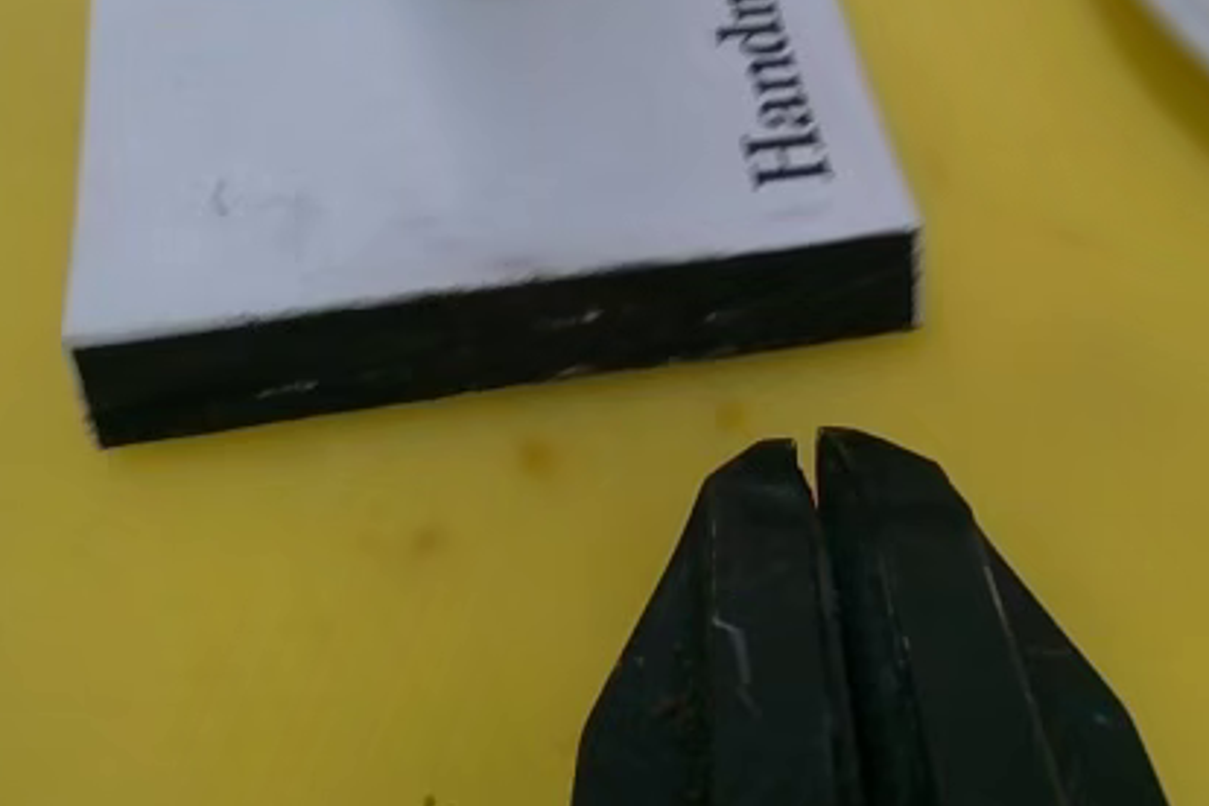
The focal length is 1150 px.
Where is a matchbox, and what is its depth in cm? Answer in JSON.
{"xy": [486, 94], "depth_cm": 12.5}
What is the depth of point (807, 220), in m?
0.121
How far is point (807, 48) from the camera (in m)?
0.133
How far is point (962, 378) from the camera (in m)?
0.124
